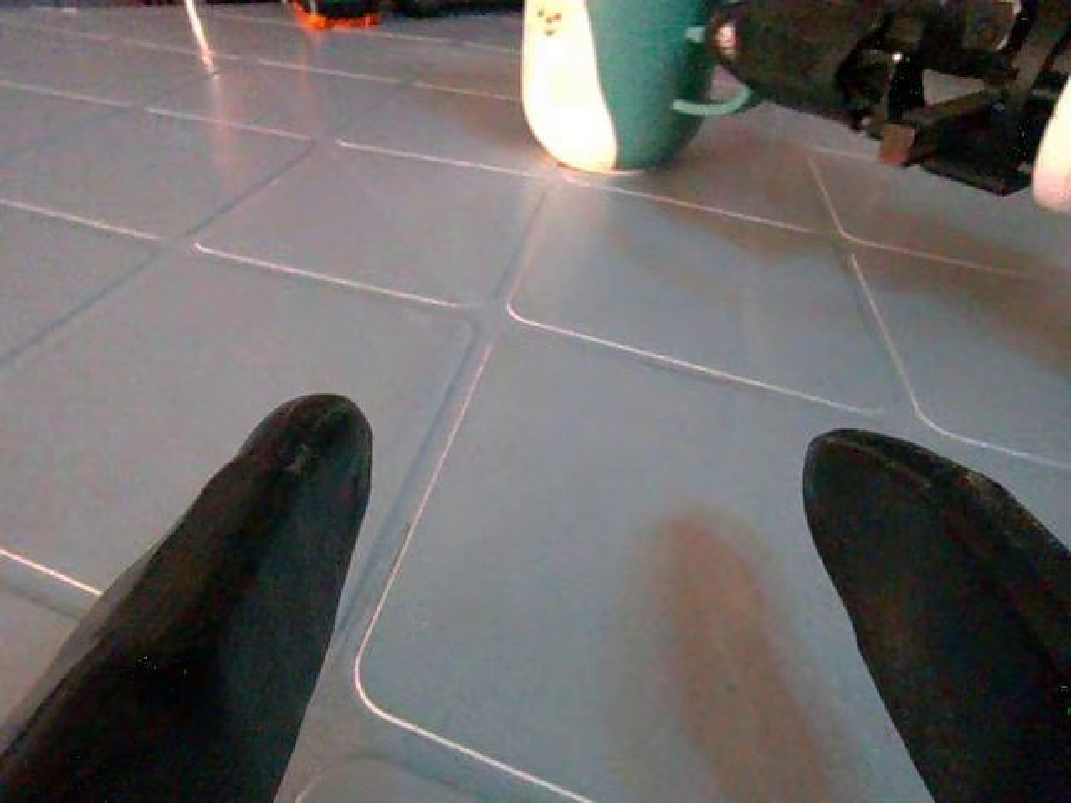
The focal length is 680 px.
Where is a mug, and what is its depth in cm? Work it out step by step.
Position in the image: (611, 84)
Endpoints: (522, 86), (708, 86)
Span in pixels = 708 - 522 = 186 px
Actual span ≈ 7.0 cm
Depth = focal length × actual span / span in pixels = 680 × 7.0 / 186 = 25.6 cm
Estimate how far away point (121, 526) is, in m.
0.119
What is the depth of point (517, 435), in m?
0.144
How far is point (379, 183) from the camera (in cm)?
25.3
